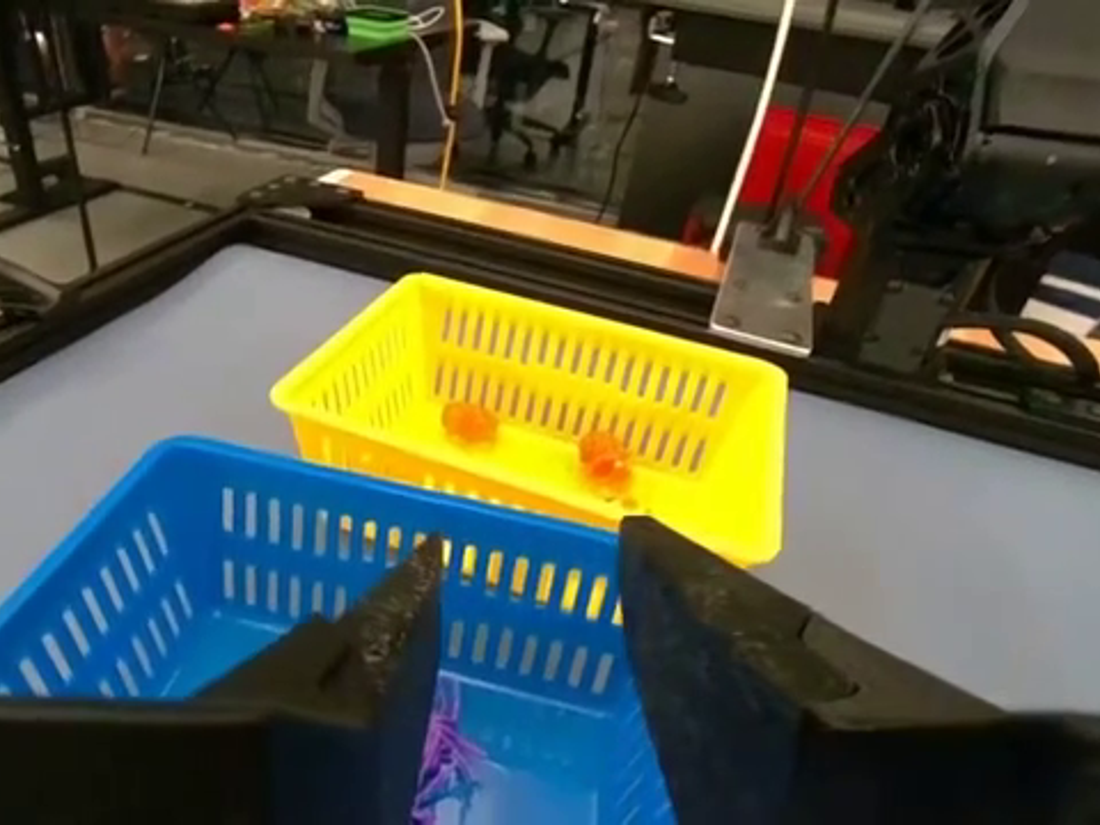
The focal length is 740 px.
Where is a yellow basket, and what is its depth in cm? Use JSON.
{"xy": [574, 374], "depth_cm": 30.1}
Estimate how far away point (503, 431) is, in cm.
31.4
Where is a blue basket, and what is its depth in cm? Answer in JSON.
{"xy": [239, 539], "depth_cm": 21.3}
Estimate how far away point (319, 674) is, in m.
0.060
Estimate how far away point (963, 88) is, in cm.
28.6
